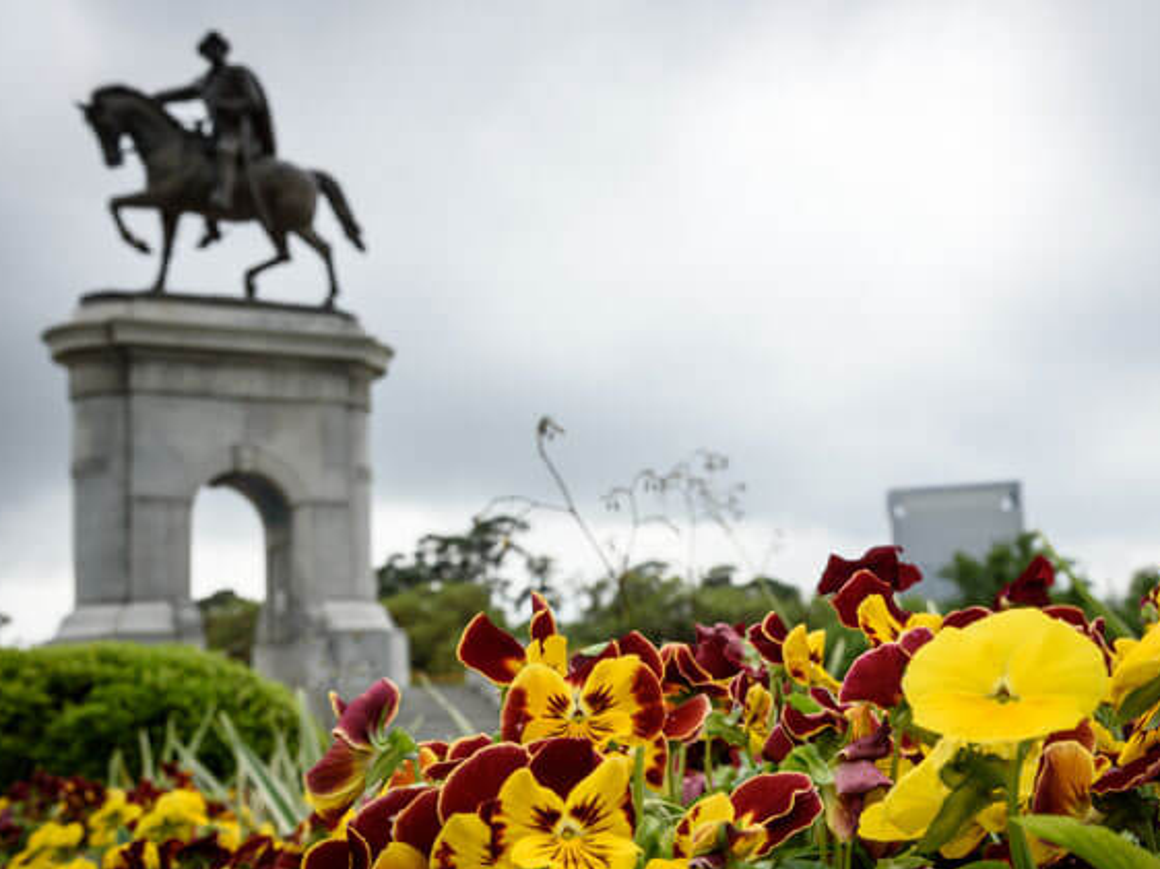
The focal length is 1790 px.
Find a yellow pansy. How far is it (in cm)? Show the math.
Location: (1006, 678)
Edges: (905, 690), (1105, 667)
Size in pixels = √((1105 − 905)² + (690 − 667)²) = 201 px
True size ≈ 6.1 cm
Distance = focal length × true size / size in pixels = 1790 × 6.1 / 201 = 54.3 cm
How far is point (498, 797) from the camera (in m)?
0.562
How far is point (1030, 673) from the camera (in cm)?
54.5
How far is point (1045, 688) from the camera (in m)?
0.545
